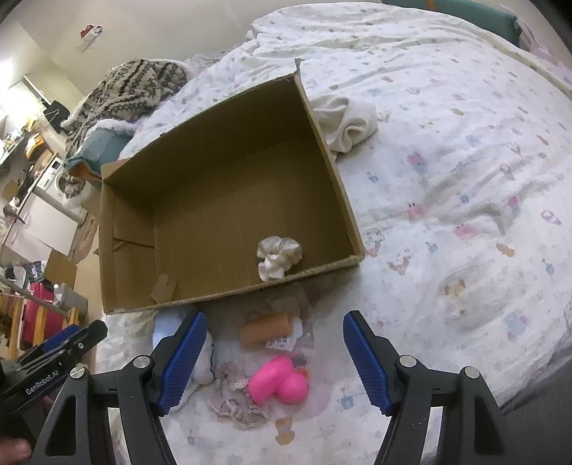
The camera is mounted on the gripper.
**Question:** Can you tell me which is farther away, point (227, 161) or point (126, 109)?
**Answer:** Point (126, 109)

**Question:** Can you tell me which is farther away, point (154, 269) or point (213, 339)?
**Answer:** Point (154, 269)

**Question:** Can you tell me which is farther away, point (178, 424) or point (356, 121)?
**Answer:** Point (356, 121)

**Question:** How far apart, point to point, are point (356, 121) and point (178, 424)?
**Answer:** About 42.4 cm

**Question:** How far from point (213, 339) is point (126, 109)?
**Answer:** About 77.1 cm

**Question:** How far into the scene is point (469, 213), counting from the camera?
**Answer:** About 20.1 cm

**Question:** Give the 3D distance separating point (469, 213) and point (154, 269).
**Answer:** About 41.3 cm

